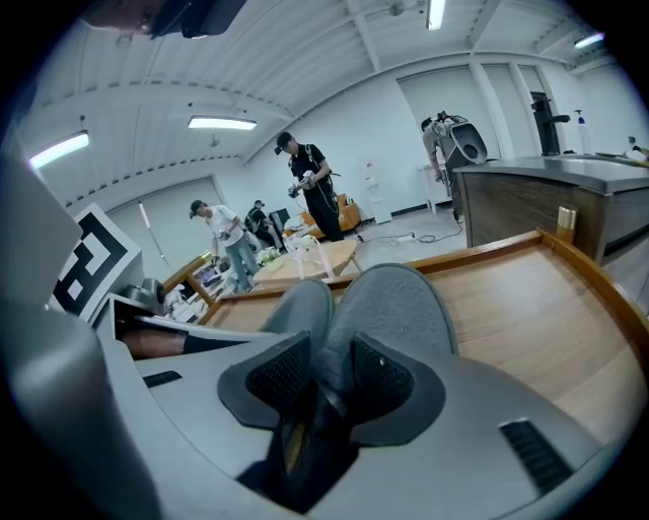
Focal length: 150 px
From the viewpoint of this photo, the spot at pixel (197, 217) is 2.56 metres away.
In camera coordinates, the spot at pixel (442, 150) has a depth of 1.25 metres.
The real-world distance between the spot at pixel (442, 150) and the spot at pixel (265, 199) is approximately 3.89 metres.
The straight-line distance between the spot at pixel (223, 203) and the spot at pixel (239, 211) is 0.43 metres.
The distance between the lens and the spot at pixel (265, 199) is 3.72 metres.
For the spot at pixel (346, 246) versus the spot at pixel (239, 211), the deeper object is the spot at pixel (239, 211).
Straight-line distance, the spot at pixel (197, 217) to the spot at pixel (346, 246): 3.41 metres.
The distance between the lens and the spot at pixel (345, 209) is 2.69 metres.
